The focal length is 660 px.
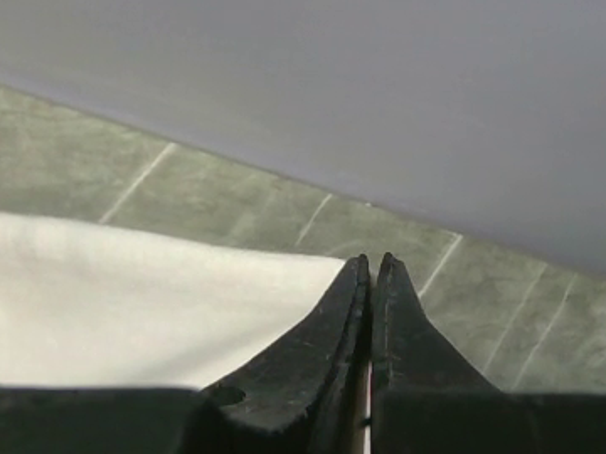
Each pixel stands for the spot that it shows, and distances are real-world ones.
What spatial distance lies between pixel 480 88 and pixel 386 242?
126mm

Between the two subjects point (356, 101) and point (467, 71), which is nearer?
point (467, 71)

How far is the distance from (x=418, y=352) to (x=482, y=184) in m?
0.203

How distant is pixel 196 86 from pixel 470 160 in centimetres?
11.9

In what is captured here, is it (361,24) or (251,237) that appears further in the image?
(251,237)

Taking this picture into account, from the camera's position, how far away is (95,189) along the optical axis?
1.084ft

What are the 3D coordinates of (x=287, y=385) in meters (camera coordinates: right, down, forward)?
(-0.002, 0.019, 0.081)

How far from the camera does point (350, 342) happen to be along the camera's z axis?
0.319ft

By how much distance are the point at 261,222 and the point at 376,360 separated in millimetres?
241

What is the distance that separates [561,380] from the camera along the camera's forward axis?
30.9 centimetres

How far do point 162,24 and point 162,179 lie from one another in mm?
101

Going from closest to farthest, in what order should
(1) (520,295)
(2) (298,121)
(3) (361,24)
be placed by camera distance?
(3) (361,24), (2) (298,121), (1) (520,295)

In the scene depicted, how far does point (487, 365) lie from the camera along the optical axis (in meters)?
0.311

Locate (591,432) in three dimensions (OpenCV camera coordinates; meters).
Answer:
(0.014, 0.010, 0.031)

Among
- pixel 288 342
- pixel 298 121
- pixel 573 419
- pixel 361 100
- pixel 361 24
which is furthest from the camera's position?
pixel 298 121

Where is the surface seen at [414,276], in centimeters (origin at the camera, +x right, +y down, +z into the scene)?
(5.5, 2.4, 32.2)

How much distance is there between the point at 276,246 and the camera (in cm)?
32.5

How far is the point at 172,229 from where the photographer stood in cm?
32.6

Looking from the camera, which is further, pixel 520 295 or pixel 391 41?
pixel 520 295

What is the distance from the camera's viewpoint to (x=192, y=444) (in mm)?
35

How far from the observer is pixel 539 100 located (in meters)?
0.208

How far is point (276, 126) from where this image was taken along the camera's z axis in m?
0.295

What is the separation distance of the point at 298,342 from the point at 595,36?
12.8cm
